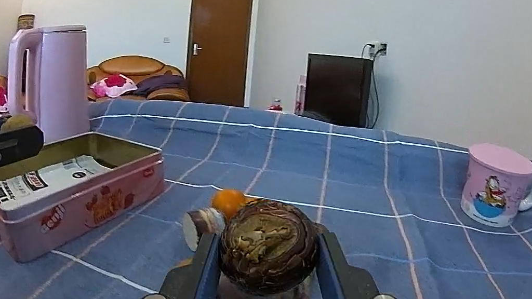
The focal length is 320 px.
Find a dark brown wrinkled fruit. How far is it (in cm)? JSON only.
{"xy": [269, 242], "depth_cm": 10.7}
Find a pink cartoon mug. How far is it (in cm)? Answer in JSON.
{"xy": [503, 184], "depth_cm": 30.9}
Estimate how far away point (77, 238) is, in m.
0.246
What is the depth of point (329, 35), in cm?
230.9
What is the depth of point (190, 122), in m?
0.539
